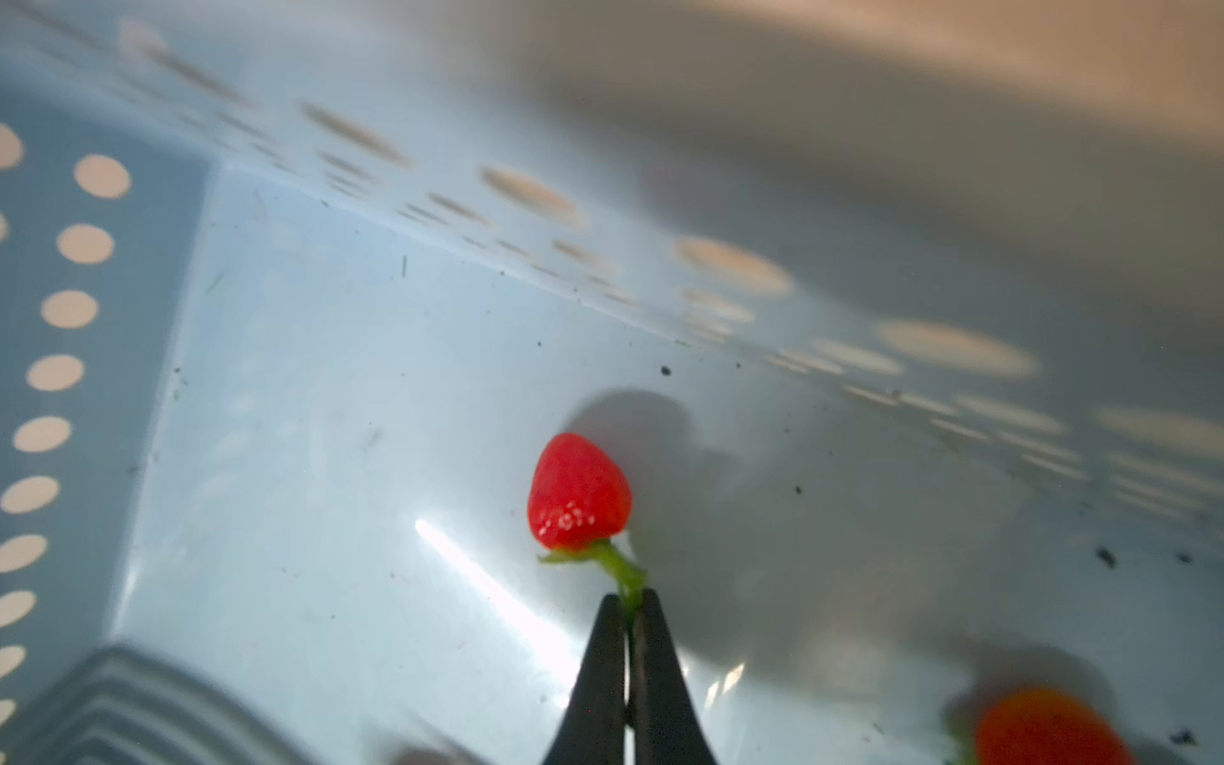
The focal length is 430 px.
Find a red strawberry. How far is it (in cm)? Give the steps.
Location: (580, 503)
Edge pixels: (532, 484), (631, 509)
Apparent span = sqrt((631 - 532)^2 + (509 - 484)^2) = 102 px
Real span ≈ 2.2 cm
Depth = focal length * real span / apparent span = 430 * 2.2 / 102 = 9.3 cm
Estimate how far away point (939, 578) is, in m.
0.091
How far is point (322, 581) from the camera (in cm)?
11.3
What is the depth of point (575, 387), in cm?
10.1
